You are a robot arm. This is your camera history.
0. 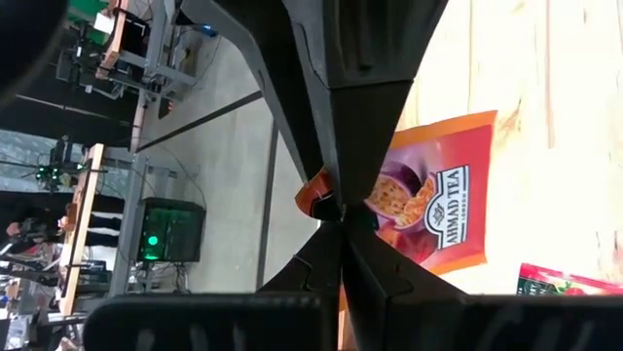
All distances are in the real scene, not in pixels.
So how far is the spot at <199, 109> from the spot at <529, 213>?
Around 3.30 metres
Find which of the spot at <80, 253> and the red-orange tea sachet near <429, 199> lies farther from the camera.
The spot at <80, 253>
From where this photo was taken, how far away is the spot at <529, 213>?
Around 0.28 metres
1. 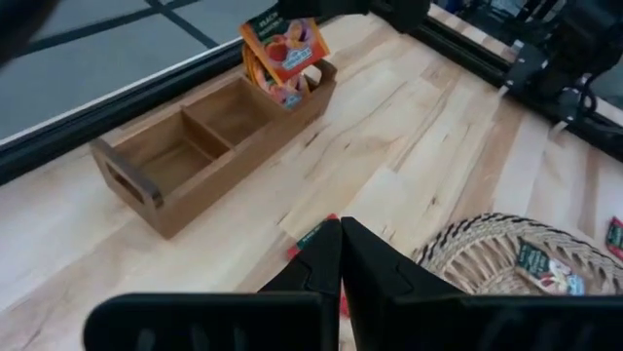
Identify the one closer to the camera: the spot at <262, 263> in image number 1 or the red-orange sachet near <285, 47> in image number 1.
The spot at <262, 263> in image number 1
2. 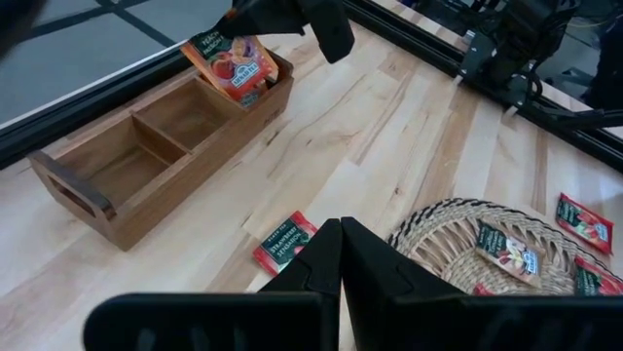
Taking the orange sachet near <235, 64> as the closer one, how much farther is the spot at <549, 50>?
Around 0.15 metres
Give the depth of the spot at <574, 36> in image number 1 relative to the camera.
Around 0.45 metres
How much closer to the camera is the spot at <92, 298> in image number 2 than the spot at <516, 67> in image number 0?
0.08 metres
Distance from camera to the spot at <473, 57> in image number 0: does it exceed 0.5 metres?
Nope
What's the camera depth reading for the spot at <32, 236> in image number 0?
Around 2.57 metres
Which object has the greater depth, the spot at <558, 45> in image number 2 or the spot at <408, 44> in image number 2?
The spot at <408, 44> in image number 2
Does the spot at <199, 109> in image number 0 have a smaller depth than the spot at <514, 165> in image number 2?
Nope
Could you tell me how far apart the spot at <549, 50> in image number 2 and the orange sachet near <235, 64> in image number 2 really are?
Around 0.47 metres
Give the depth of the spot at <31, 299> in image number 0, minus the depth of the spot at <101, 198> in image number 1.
2.22 metres
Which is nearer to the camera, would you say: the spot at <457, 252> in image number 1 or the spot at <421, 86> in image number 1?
The spot at <457, 252> in image number 1
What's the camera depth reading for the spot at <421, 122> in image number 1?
Around 0.44 metres
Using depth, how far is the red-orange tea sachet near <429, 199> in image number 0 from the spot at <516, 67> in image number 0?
Around 0.27 metres
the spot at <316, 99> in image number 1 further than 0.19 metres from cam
Yep
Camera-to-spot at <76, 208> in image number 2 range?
Around 0.24 metres
